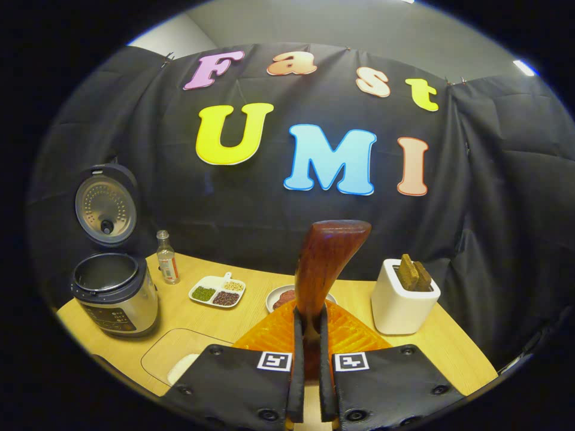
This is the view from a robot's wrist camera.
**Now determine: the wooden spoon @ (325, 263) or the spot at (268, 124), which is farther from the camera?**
spot at (268, 124)

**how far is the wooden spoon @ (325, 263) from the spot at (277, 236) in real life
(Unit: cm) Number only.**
76.0

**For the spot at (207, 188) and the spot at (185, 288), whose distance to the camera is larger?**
spot at (207, 188)

